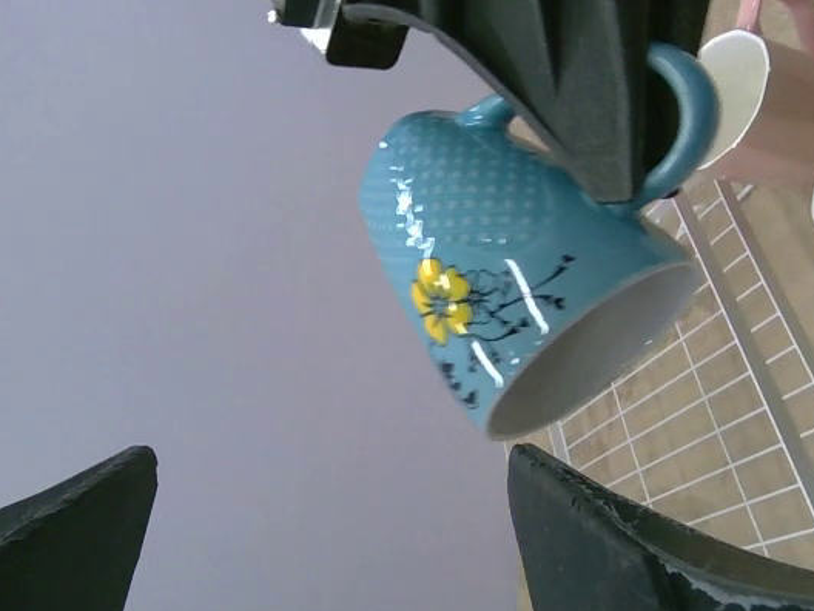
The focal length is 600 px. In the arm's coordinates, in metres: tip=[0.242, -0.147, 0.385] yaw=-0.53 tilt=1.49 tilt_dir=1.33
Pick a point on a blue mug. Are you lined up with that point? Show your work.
Blue mug: pixel (480, 250)
Going straight down, the gripper lands: right of the picture
Error right in the picture ≈ 0.015 m, after correcting for the viewing angle (in raw pixels, the point is left of the landing spot)
Error up in the picture ≈ 0.060 m
Picture right, in the arm's axes = (cos(yaw), sin(yaw)) = (cos(-0.53), sin(-0.53)) = (0.863, -0.506)
Picture up, in the arm's axes = (-sin(yaw), cos(yaw)) = (0.506, 0.863)
Move = error right × picture right + error up × picture up = 0.015 × (0.863, -0.506) + 0.060 × (0.506, 0.863) = (0.043, 0.044) m
New position = tip + move = (0.242, -0.147) + (0.043, 0.044) = (0.285, -0.103) m
Length of the move = √(0.043² + 0.044²) = 0.062 m
Lined up (within 0.02 m)? 0.062 ≥ 0.02, so no
